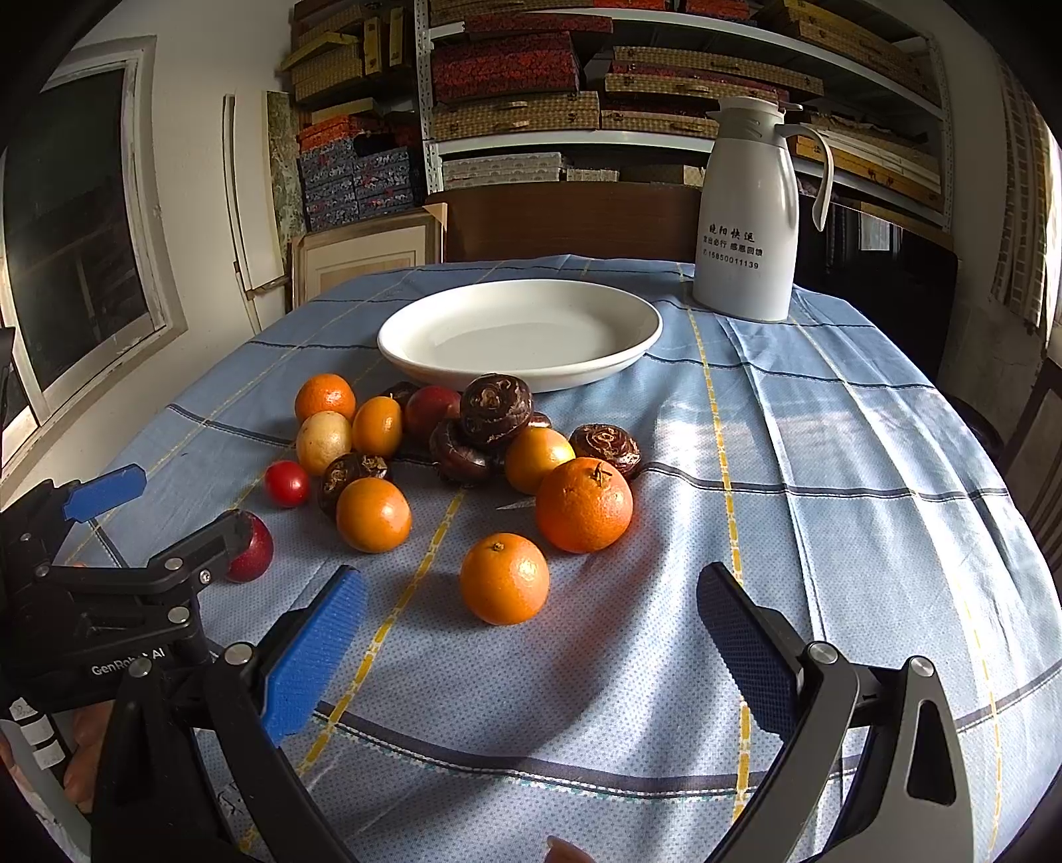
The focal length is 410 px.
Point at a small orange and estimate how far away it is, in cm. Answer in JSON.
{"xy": [503, 579], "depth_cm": 14.8}
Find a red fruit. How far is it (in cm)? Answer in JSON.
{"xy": [285, 480], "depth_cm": 21.3}
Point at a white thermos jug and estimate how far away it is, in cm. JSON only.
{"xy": [750, 214], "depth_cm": 37.5}
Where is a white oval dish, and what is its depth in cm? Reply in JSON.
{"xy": [558, 334], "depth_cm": 39.1}
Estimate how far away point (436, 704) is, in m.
0.133
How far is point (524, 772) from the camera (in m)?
0.109
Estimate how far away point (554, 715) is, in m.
0.128
